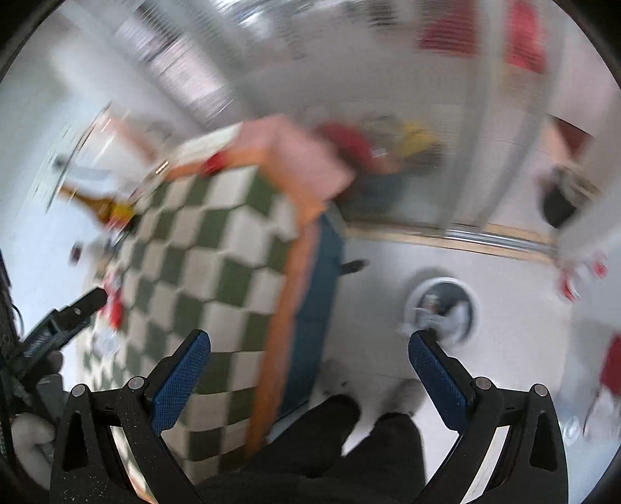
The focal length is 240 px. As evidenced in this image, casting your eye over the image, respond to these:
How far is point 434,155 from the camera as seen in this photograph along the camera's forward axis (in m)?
0.530

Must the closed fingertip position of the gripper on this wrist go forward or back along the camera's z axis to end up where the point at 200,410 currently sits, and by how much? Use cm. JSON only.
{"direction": "forward", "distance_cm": 17.3}

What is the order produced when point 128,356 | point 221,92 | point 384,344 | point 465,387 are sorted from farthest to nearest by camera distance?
point 384,344, point 221,92, point 128,356, point 465,387

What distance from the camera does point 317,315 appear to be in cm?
79.9

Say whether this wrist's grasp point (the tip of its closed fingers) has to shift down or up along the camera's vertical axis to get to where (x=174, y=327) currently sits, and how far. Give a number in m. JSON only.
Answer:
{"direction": "down", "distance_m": 0.069}

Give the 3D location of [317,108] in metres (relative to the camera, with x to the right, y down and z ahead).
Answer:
(0.023, -0.373, 0.490)

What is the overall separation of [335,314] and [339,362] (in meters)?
0.218

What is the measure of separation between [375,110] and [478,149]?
278 millimetres

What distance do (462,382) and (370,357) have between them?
38.26 inches

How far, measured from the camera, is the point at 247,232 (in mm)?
373

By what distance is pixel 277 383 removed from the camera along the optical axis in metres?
0.480

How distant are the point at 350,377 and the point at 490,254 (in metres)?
0.841

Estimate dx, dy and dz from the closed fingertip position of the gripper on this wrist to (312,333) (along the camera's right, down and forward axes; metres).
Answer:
(0.014, 0.198, 0.649)

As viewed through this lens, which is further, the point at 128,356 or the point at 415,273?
the point at 415,273

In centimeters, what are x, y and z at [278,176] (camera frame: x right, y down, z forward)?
(-5.5, -16.2, 42.4)

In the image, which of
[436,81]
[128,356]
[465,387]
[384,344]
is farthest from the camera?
[384,344]

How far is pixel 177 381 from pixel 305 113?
24.05 inches

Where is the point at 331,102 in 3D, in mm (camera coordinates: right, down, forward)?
(54, -371, 461)

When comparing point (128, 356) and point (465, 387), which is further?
point (128, 356)

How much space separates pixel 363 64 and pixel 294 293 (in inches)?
19.51

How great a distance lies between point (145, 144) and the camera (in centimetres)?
38.0

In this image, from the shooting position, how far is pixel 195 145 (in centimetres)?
46.7

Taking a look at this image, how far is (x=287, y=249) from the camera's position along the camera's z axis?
471 mm

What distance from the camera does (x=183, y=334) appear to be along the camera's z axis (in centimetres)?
33.2

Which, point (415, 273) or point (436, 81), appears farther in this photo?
point (415, 273)

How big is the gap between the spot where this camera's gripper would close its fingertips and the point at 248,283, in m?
0.277

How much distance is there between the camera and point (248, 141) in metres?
0.396
